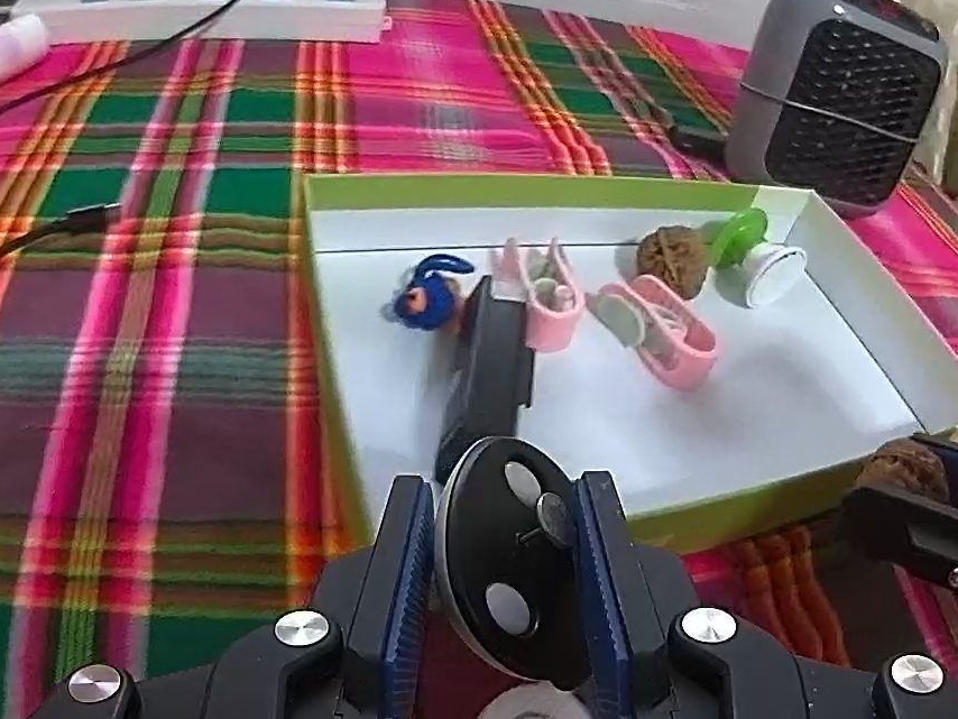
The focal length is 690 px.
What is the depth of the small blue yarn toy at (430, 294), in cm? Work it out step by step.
Physical span ≈ 2.7 cm
Endpoints: (418, 329), (446, 253)
Apparent span = √((446 - 418)² + (329 - 253)²) = 81 px
Depth = focal length · physical span / apparent span = 690 · 2.7 / 81 = 23.0 cm
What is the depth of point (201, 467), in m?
0.180
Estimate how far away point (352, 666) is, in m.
0.072
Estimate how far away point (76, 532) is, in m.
0.155
